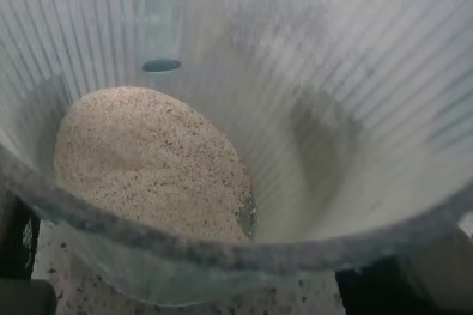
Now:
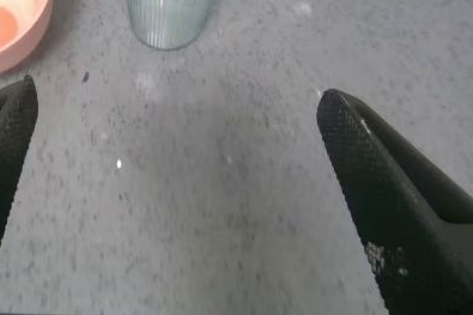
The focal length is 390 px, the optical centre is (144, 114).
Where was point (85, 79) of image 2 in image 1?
out of view
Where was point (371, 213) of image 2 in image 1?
on the gripper
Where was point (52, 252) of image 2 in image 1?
out of view
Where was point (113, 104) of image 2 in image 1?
out of view
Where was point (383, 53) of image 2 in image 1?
out of view
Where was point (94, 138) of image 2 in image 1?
out of view
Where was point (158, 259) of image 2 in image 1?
out of view
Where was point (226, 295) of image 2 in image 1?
out of view
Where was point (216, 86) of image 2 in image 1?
out of view
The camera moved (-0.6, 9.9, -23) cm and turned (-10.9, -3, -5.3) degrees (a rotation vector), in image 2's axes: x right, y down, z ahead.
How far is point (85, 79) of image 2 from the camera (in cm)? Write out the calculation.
Same point in image 1: out of view, so can't triangulate
Depth ≈ 35.4 cm
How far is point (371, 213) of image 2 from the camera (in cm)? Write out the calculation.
Same point in image 1: it moves with the camera, so can't triangulate
Depth ≈ 9.3 cm
